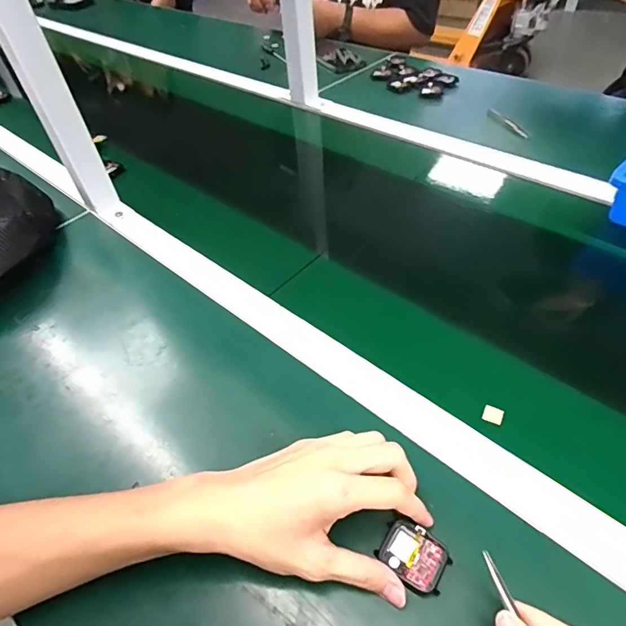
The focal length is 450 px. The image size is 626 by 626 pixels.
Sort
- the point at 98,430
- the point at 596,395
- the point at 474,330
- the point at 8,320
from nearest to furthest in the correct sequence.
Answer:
the point at 98,430 < the point at 8,320 < the point at 596,395 < the point at 474,330

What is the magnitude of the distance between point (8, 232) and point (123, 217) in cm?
14.8

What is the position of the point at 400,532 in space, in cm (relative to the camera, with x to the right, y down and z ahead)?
(6.5, 16.1, 33.2)

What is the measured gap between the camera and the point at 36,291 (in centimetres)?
56.3

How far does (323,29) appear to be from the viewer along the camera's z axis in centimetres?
116.6

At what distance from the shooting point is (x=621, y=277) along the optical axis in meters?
0.900

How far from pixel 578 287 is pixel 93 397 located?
3.008 ft

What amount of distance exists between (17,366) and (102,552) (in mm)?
278

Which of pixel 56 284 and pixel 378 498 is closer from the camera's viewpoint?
pixel 378 498

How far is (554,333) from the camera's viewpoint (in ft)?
3.455

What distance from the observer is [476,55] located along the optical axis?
7.902 feet

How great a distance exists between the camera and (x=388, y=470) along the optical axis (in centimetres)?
33.0

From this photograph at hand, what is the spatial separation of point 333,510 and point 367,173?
126.8 centimetres

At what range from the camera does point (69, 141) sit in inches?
22.54

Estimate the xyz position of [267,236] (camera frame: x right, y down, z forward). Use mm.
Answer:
(-121, -201, 1183)

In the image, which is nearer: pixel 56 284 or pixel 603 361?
pixel 56 284

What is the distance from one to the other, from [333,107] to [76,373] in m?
0.691

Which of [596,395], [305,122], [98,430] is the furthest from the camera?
[596,395]

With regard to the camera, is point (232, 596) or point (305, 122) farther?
point (305, 122)

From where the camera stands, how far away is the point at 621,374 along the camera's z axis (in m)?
0.969

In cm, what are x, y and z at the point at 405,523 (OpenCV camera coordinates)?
(6.9, 15.7, 33.6)

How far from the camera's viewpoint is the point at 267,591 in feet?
1.051

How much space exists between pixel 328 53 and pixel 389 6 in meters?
0.189
